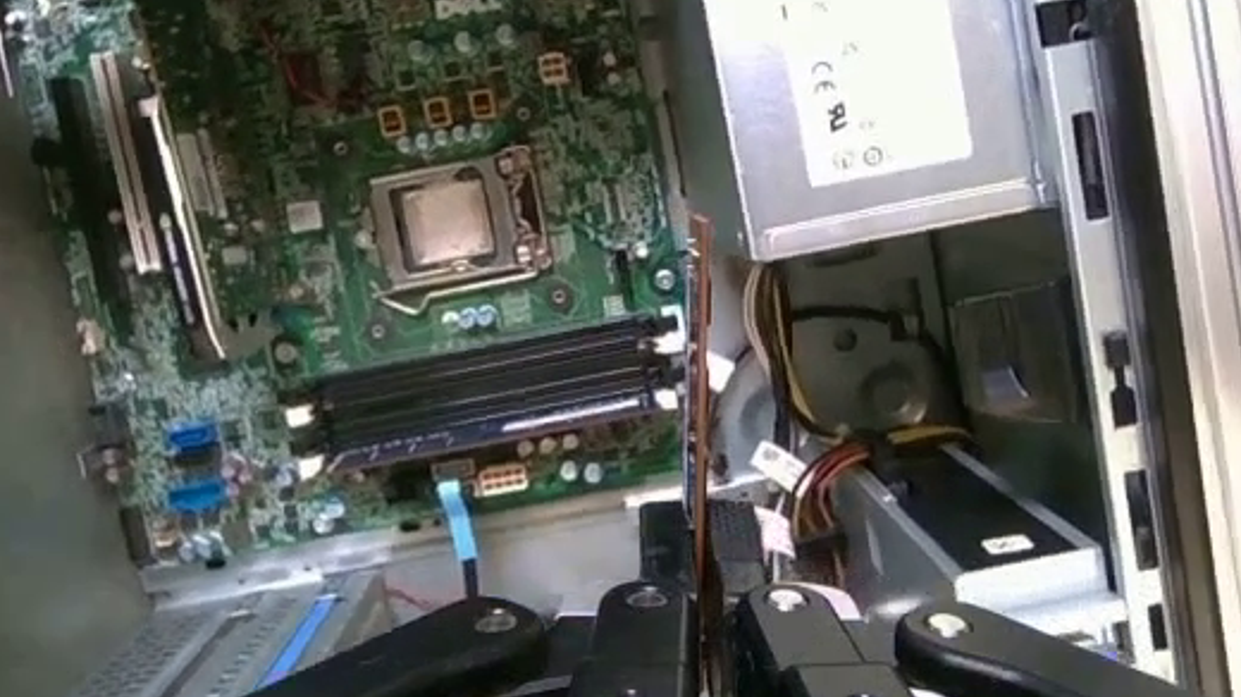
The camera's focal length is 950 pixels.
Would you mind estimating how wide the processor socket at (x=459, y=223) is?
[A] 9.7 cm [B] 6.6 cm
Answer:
[B] 6.6 cm
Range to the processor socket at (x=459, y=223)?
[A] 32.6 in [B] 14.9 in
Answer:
[B] 14.9 in
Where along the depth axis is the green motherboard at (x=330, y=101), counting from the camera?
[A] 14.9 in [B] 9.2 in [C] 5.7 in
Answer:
[A] 14.9 in
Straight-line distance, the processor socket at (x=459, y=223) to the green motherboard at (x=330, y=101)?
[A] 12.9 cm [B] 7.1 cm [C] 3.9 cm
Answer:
[B] 7.1 cm
